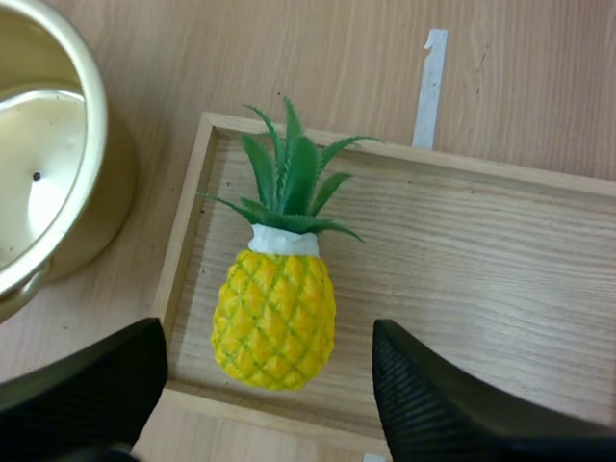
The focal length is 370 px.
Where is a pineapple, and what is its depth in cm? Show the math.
Position in the image: (272, 337)
Endpoints: (271, 389), (292, 105)
Apparent size = √((292 − 271)² + (389 − 105)²) = 285 px
Physical size ≈ 12.4 cm
Distance from the camera = focal length × physical size ÷ apparent size = 370 × 12.4 ÷ 285 = 16.1 cm
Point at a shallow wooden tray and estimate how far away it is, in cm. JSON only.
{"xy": [488, 257], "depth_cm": 20.6}
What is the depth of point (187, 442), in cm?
20.8
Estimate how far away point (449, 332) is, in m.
0.201
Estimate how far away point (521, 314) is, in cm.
20.1
